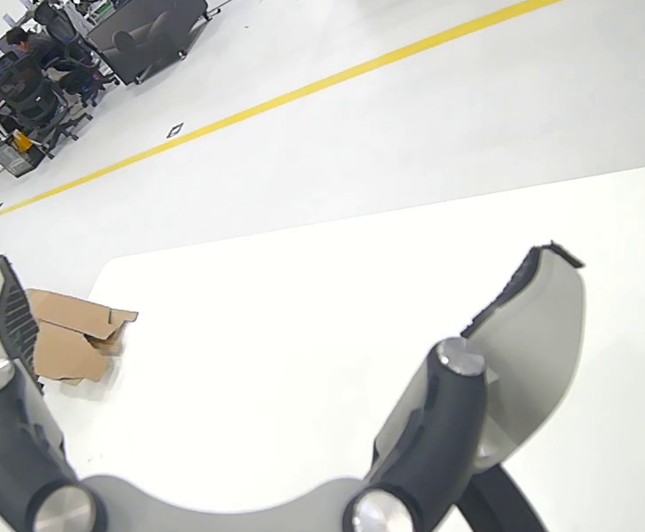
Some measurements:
Assess if pixel 580,380 is at a larger distance from the camera than pixel 131,64.
No

How much distance separates the camera from pixel 434,312 in inches? A rough figure will do. Number only.
18

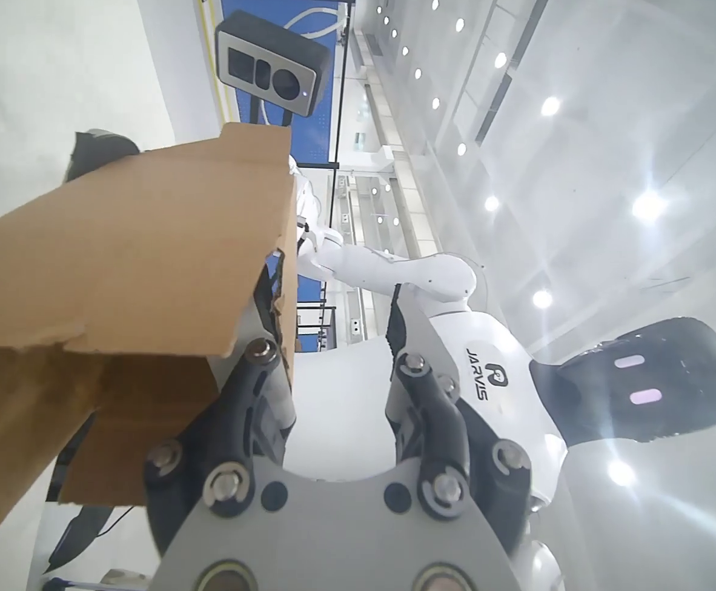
Assess if pixel 627,534 is at a larger distance from the camera than pixel 432,205.
No

How much distance separates the camera from pixel 381,70 in inches? A rough figure will do. Number only.
274

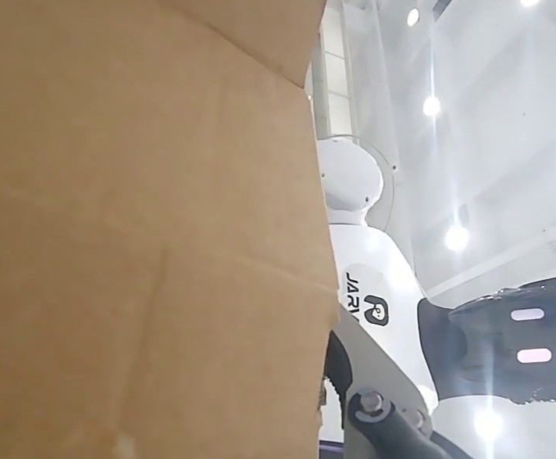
Assess if pixel 488,48 is at a larger distance from the camera than pixel 440,313.
Yes

How much distance separates the camera from pixel 315,327 in inches? A rough figure will do. Number only.
3

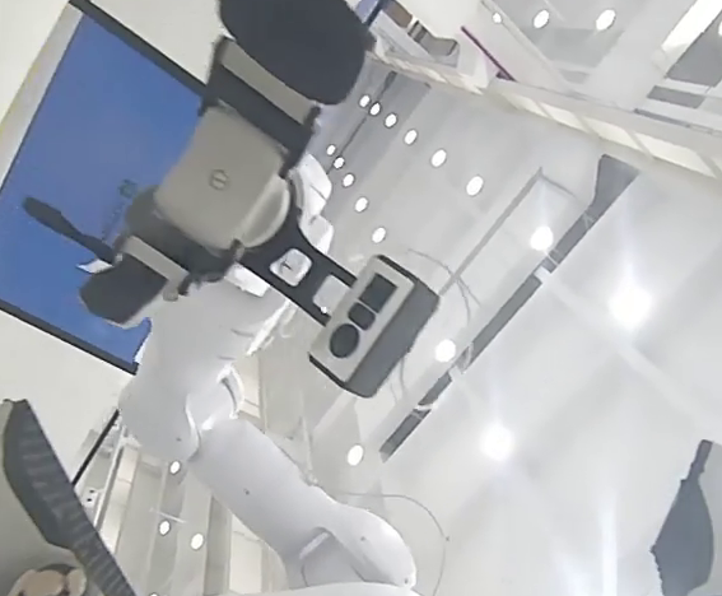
Assess if pixel 597,110 is at a larger distance from the camera than pixel 74,37.
Yes

How much distance separates the camera from pixel 422,511 in inches? A rough figure will do. Number only.
232

